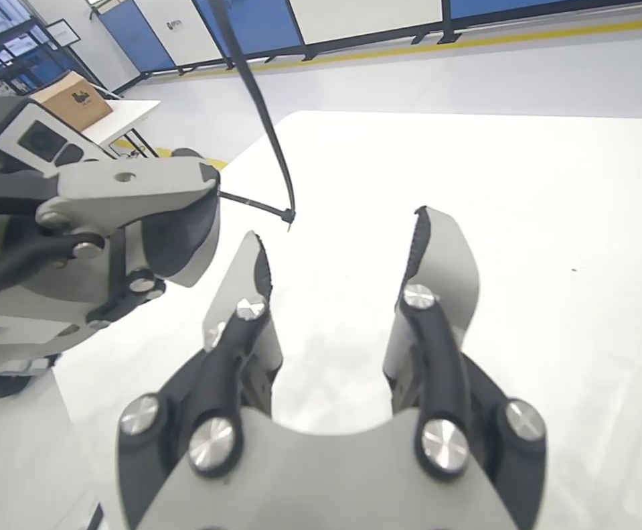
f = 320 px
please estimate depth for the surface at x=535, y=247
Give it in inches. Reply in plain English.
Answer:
Along the camera's viewing axis, the surface at x=535, y=247 is 10.2 in out.
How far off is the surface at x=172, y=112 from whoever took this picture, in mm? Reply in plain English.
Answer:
The distance from the camera to the surface at x=172, y=112 is 2990 mm.
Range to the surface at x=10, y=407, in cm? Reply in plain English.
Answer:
The estimated depth of the surface at x=10, y=407 from the camera is 146.1 cm.
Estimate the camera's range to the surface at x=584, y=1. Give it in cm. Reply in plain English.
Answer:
From the lens, the surface at x=584, y=1 is about 142.3 cm away.
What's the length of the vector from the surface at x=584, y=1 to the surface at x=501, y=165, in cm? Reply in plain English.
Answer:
The real-world distance between the surface at x=584, y=1 and the surface at x=501, y=165 is approximately 211.6 cm.
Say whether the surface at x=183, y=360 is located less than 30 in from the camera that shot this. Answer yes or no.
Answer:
Yes.
